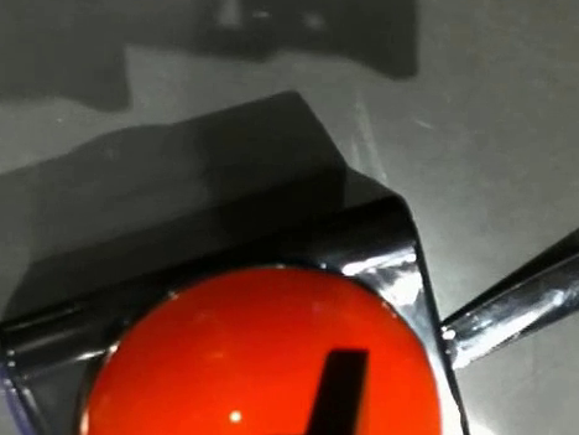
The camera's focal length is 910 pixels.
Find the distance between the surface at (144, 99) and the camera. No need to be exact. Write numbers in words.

Thirty centimetres

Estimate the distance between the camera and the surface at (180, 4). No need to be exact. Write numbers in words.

Thirty centimetres

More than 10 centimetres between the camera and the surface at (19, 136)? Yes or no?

Yes

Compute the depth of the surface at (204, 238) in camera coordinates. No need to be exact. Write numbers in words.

Thirty-one centimetres

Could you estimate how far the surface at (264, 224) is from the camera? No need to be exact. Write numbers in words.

Thirty-one centimetres

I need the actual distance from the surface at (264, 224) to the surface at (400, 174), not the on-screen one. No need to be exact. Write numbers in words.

Five centimetres

